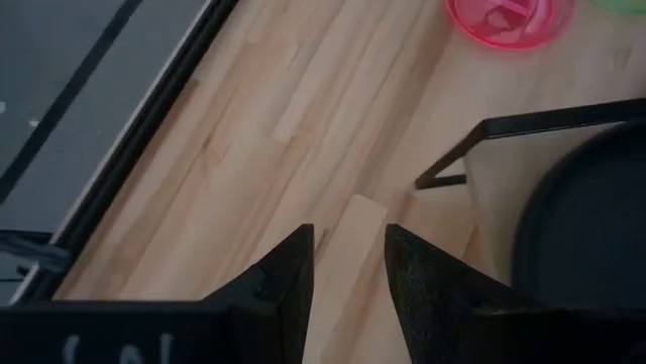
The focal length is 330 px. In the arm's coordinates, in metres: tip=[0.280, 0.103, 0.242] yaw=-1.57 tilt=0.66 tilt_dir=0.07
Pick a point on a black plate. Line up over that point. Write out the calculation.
Black plate: pixel (579, 254)
Where the gripper would land: (348, 274)
Error right in the image ≈ 0.127 m
Error up in the image ≈ 0.002 m
Image right, in the arm's axes = (cos(yaw), sin(yaw)) = (cos(-1.57), sin(-1.57)) = (0.001, -1.000)
Image up, in the arm's axes = (-sin(yaw), cos(yaw)) = (1.000, 0.001)
Move = error right · image right + error up · image up = 0.127 · (0.001, -1.000) + 0.002 · (1.000, 0.001) = (0.002, -0.127) m
Goal = tip + move = (0.280, 0.103) + (0.002, -0.127) = (0.282, -0.024) m
Length of the move = √(0.002² + (-0.127)²) = 0.127 m
Lined up before moving (within 0.02 m)? 0.127 ≥ 0.02, so no
